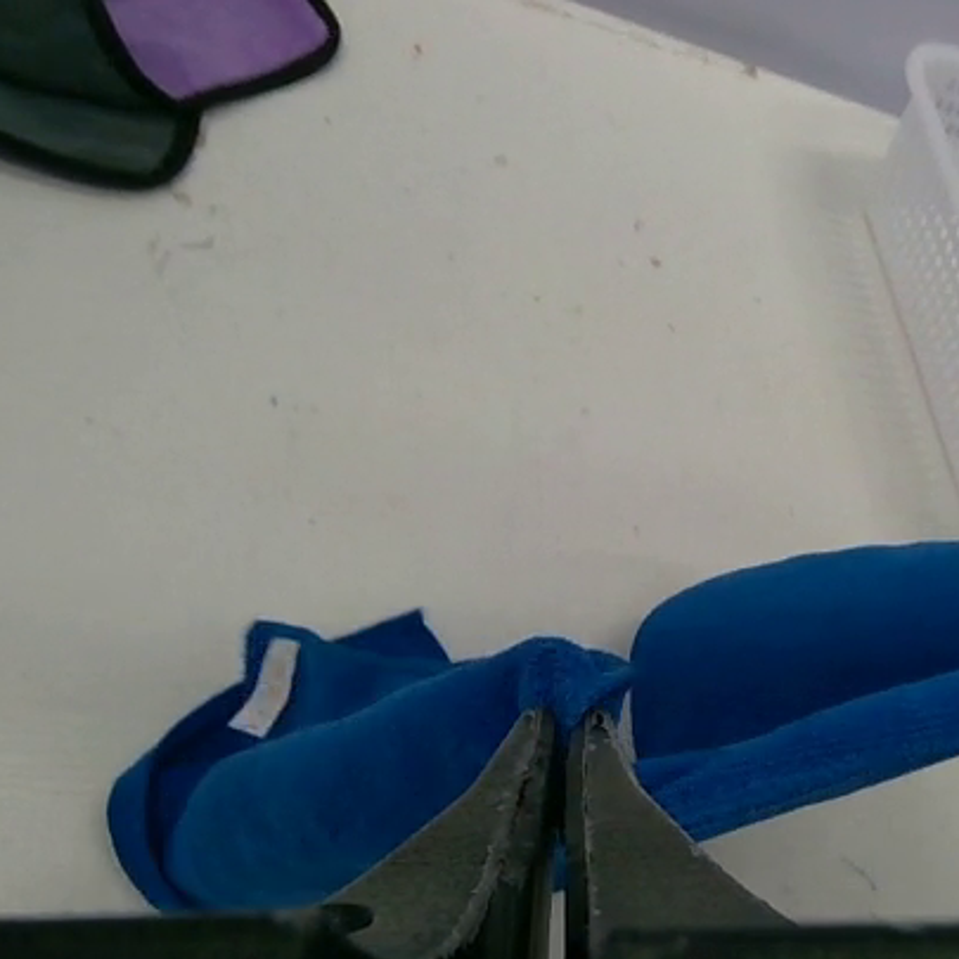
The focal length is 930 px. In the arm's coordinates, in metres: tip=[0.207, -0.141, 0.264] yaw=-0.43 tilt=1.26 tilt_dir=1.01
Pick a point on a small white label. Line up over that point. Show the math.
Small white label: at (254, 721)
Going straight down, the gripper lands at: (349, 865)
Offset right in the picture ≈ -0.045 m
Offset up in the picture ≈ 0.054 m
Picture right, in the arm's axes = (cos(yaw), sin(yaw)) = (cos(-0.43), sin(-0.43)) = (0.909, -0.417)
Picture up, in the arm's axes = (-sin(yaw), cos(yaw)) = (0.417, 0.909)
Move = offset right × picture right + offset up × picture up = -0.045 × (0.909, -0.417) + 0.054 × (0.417, 0.909) = (-0.018, 0.068) m
Goal = tip + move = (0.207, -0.141) + (-0.018, 0.068) = (0.189, -0.073) m
Length of the move = √((-0.018)² + 0.068²) = 0.070 m
Lined up to begin with (within 0.02 m)? 0.070 ≥ 0.02, so no
